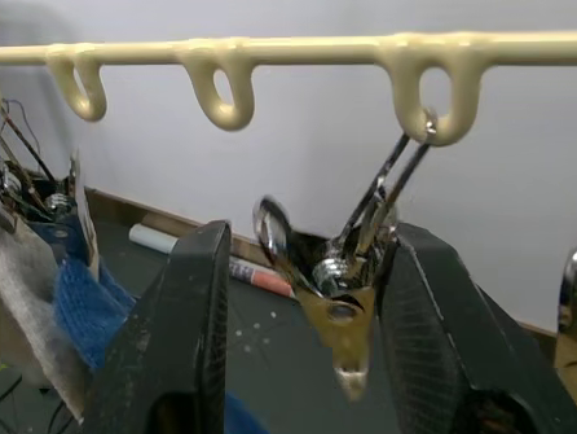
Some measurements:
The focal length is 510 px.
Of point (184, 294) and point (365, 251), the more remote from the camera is point (365, 251).
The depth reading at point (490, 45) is 78 mm.
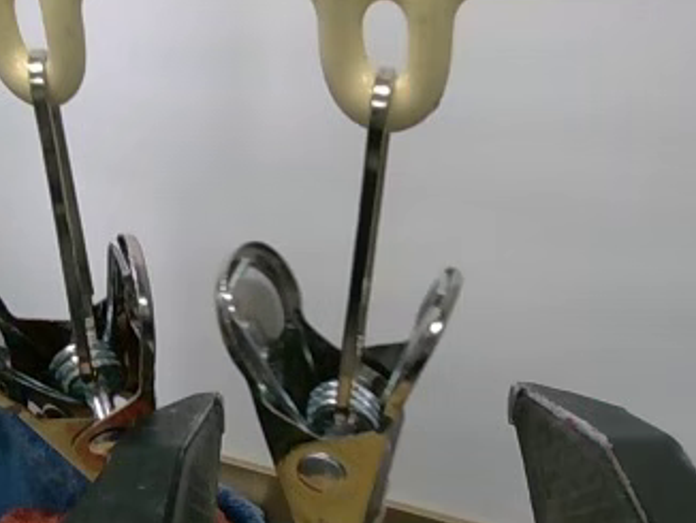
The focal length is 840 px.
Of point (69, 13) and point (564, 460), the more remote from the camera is point (69, 13).
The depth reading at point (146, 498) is 74 mm.
